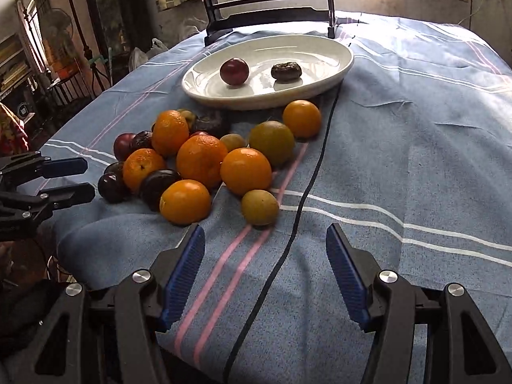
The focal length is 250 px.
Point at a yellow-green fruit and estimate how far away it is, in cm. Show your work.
Pixel: (260, 207)
Edges: (240, 209), (279, 206)
Size in pixels = sqrt((279 - 240)**2 + (209 - 206)**2) = 39 px
True size ~ 2.7 cm
Distance from the camera = focal length * true size / size in pixels = 250 * 2.7 / 39 = 17.3 cm
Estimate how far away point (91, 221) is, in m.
0.183
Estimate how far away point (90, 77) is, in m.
1.913
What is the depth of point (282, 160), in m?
0.209
